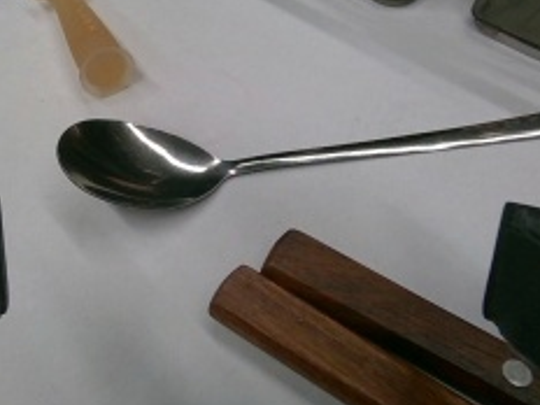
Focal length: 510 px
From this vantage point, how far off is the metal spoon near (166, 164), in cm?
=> 15.1 centimetres.
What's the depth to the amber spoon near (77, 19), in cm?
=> 19.1 centimetres.
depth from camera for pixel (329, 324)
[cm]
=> 12.4 centimetres.
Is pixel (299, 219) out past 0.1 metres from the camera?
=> Yes.
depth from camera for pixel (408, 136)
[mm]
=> 171 millimetres.
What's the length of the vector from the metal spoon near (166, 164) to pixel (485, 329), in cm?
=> 9.5 centimetres.
